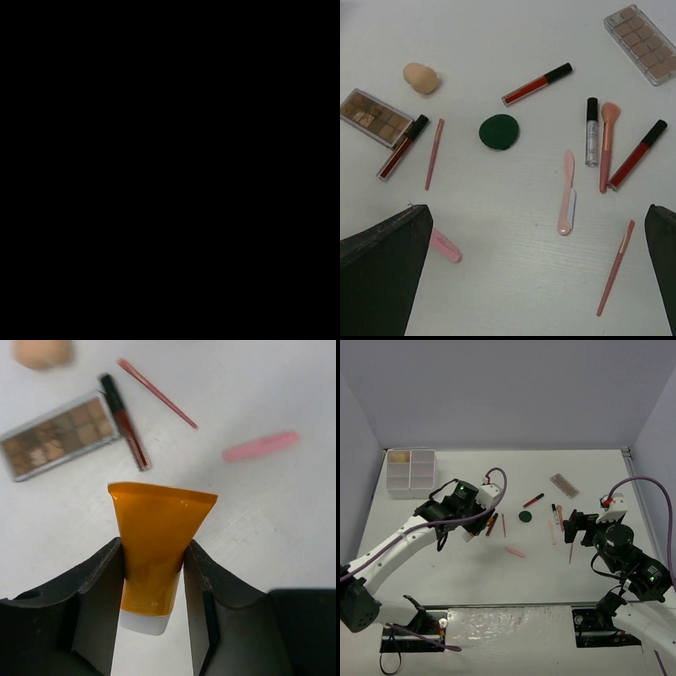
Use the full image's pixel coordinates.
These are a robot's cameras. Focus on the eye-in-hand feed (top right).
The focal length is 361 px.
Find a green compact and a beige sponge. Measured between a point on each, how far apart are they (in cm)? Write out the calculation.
Green compact: pixel (497, 131), depth ≈ 46.4 cm
Beige sponge: pixel (420, 77), depth ≈ 49.5 cm
Offset in the image plane ≈ 13.4 cm
Depth offset = 49.5 - 46.4 = 3.1 cm
Total distance = √(offset in the image plane² + depth offset²) = √(13.4² + 3.1²) = 13.8 cm
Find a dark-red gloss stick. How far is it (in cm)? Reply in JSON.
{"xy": [402, 147], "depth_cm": 48.0}
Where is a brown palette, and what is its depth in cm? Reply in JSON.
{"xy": [374, 117], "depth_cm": 51.5}
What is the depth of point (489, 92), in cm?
50.1
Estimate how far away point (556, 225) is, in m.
0.41
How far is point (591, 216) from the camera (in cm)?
40.3
